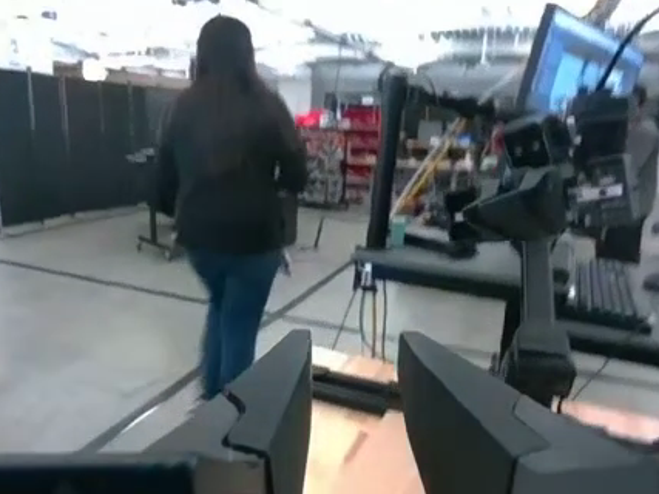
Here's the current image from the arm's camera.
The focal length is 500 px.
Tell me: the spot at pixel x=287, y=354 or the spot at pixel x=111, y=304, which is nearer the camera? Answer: spot at pixel x=287, y=354
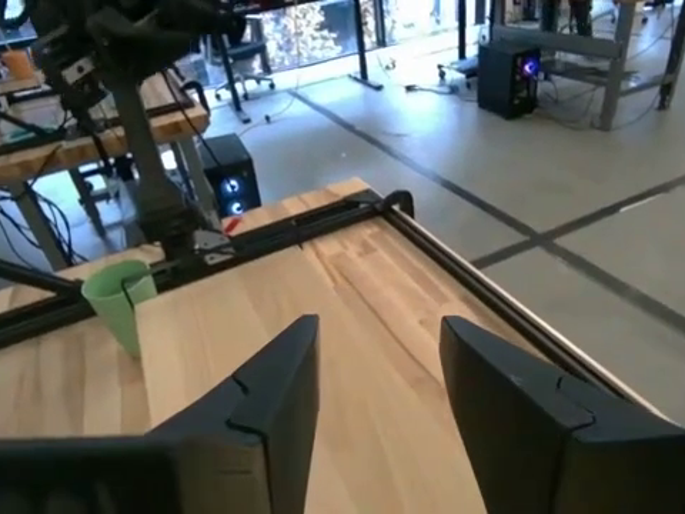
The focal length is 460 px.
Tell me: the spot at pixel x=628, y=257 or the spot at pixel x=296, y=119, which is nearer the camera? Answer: spot at pixel x=628, y=257
